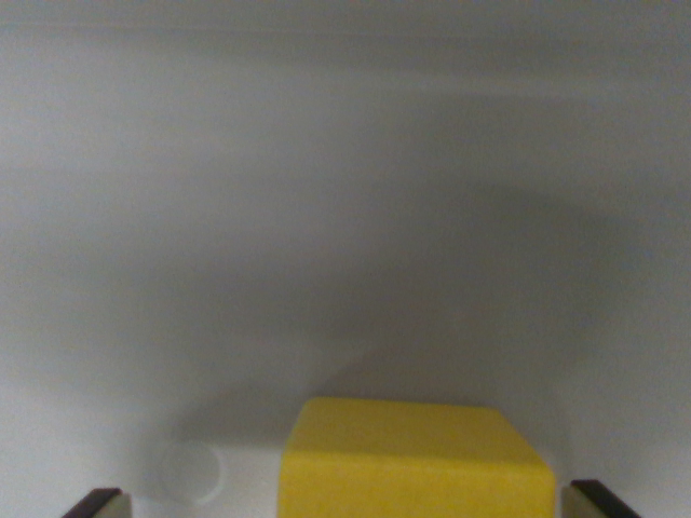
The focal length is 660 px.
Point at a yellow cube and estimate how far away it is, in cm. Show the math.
Location: (416, 459)
Endpoints: (283, 457), (541, 457)
Apparent span = 541 - 283 = 258 px
Physical span ~ 4.4 cm
Distance = focal length * physical span / apparent span = 660 * 4.4 / 258 = 11.3 cm
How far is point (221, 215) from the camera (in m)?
0.148
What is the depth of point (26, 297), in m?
0.148
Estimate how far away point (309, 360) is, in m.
0.148
